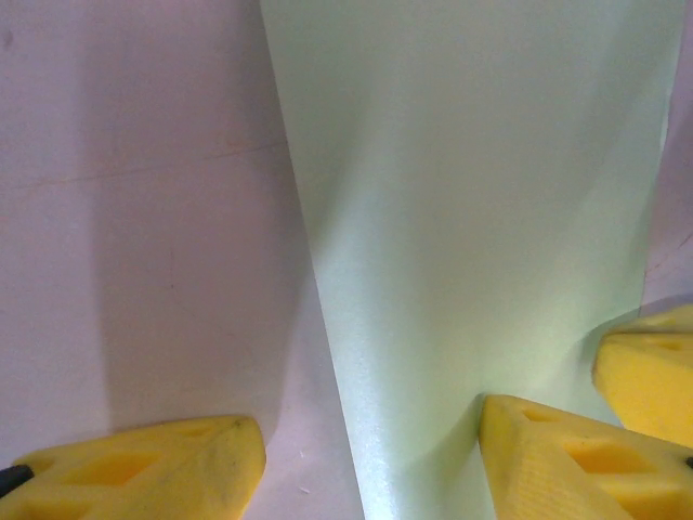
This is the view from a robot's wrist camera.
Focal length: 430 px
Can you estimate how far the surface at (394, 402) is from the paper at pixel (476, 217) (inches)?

about 1.8 in

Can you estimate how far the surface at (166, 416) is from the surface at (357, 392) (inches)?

about 1.5 in

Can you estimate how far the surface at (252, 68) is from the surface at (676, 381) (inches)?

about 3.9 in

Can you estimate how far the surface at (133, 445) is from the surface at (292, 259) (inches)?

about 1.6 in

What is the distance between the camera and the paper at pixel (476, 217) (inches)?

about 3.5 in

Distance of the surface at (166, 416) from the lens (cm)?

about 8.0 cm

